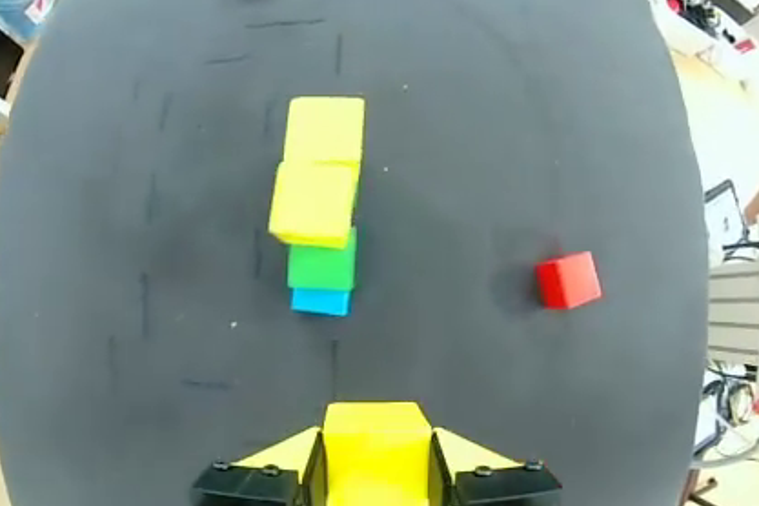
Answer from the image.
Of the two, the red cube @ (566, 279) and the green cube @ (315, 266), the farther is the red cube.
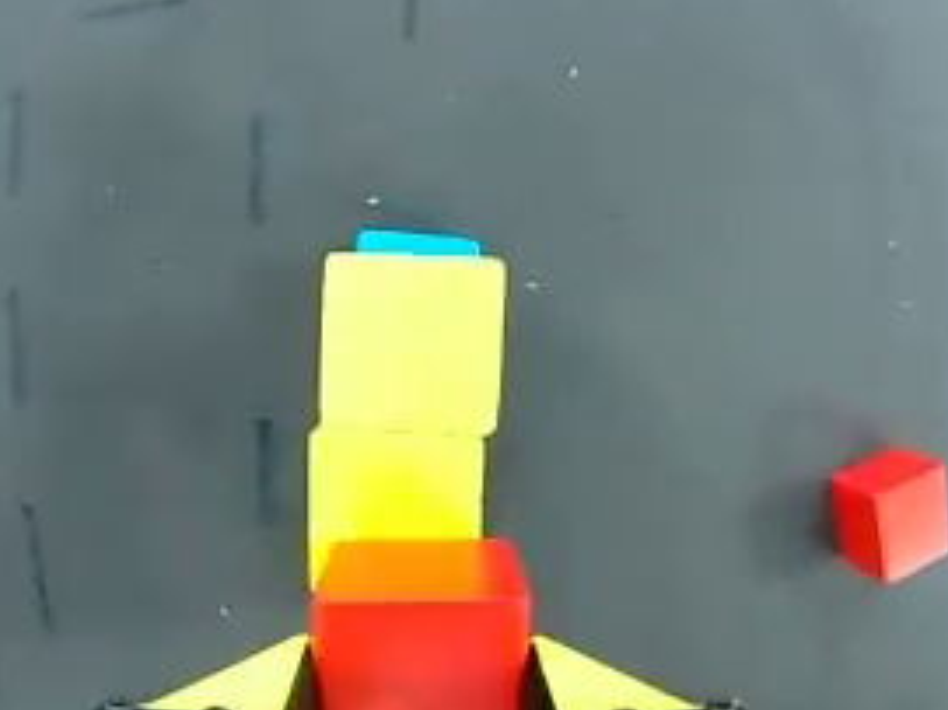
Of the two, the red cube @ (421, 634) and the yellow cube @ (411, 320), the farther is the yellow cube.
